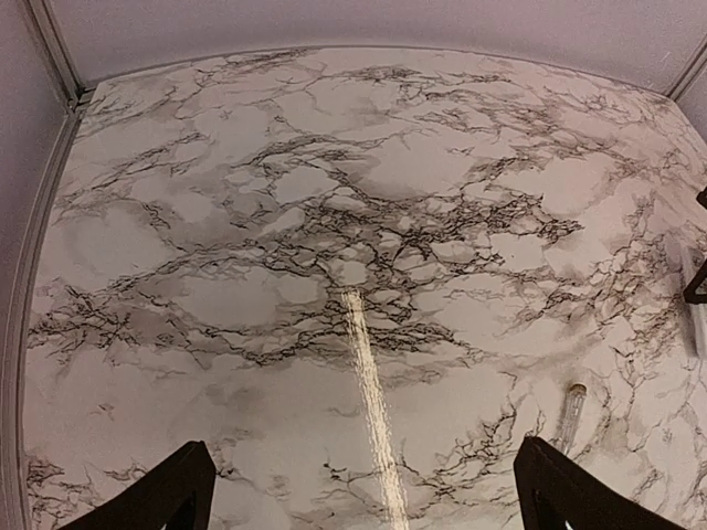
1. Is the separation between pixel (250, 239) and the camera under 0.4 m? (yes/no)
yes
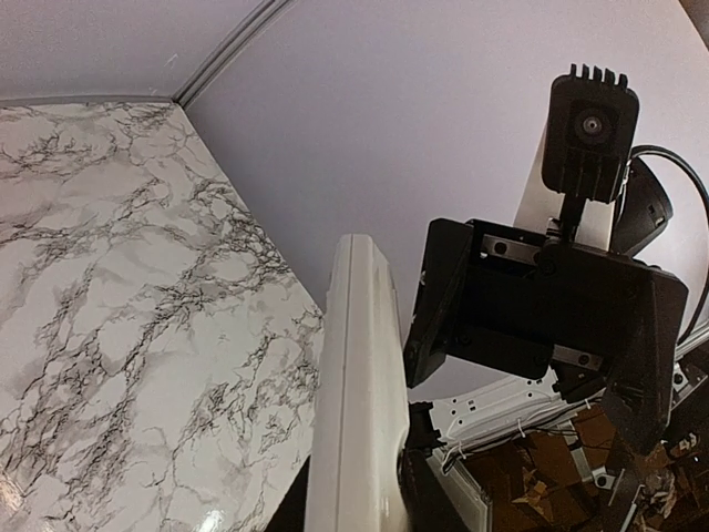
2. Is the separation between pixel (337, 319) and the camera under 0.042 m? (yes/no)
no
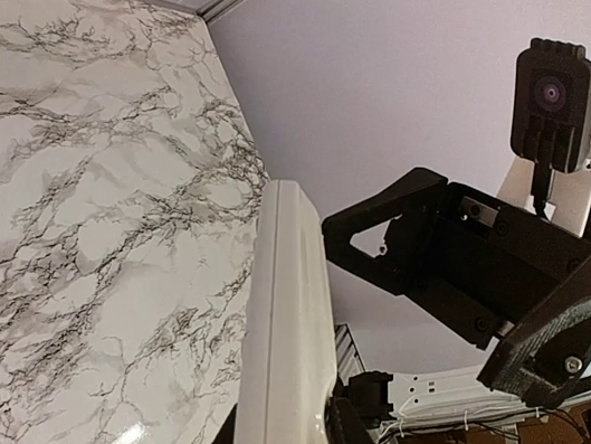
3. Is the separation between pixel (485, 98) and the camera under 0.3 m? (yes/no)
no
